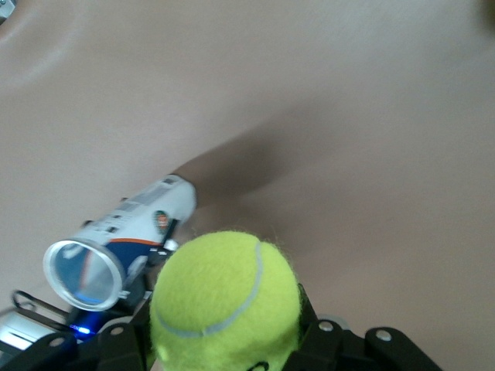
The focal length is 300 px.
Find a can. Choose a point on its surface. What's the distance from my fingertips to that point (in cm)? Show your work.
Where the fingertips would meet: pixel (229, 295), depth ≈ 16.4 cm
Can: pixel (90, 267), depth ≈ 31.0 cm
Ahead = object depth - fingertip depth = 31.0 - 16.4 = 14.6 cm
Right of the fingertips ≈ -15.5 cm
Down from the fingertips ≈ 2.4 cm
Straight-line distance = sqrt(ahead^2 + right^2 + down^2) = sqrt(14.6^2 + (-15.5)^2 + 2.4^2) = 21.4 cm
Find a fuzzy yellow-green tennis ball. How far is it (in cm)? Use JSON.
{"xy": [226, 305], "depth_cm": 11.1}
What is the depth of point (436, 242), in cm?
42.4
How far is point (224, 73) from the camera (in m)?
0.39
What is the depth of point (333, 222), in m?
0.44
